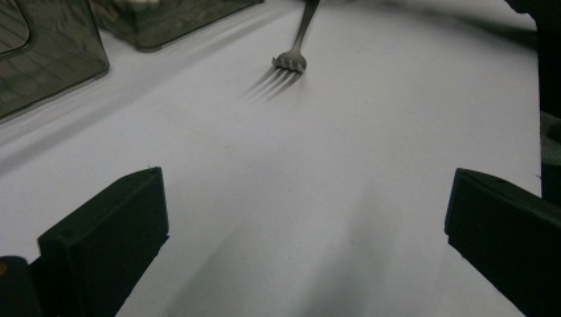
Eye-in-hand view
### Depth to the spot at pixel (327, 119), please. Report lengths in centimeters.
18.7

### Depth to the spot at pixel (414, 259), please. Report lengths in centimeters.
13.3

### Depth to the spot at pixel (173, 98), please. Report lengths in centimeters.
17.8

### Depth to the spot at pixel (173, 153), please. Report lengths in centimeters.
15.2

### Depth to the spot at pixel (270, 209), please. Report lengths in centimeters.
13.9

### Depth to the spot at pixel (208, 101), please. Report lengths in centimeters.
18.1

